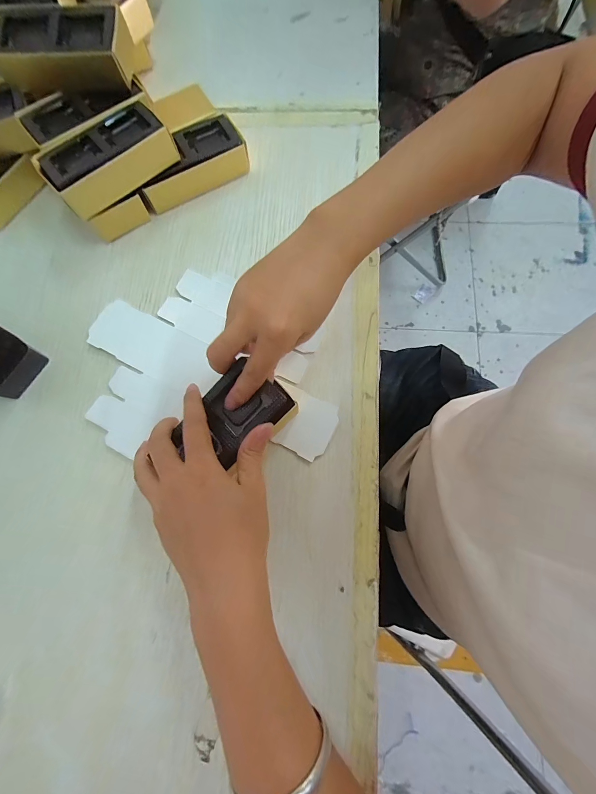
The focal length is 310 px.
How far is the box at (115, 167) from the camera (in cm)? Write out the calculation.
Edge pixels: (57, 192), (164, 126)
Real size: about 11.9 cm
Size in the image = sqrt((164 - 57)^2 + (192 - 126)^2) = 126 px
Distance = focal length * real size / size in the image = 310 * 11.9 / 126 = 29.3 cm
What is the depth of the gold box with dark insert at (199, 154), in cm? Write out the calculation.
Edge pixels: (140, 193), (246, 145)
Real size: about 12.5 cm
Size in the image = sqrt((246 - 140)^2 + (193 - 145)^2) = 116 px
Distance = focal length * real size / size in the image = 310 * 12.5 / 116 = 33.4 cm
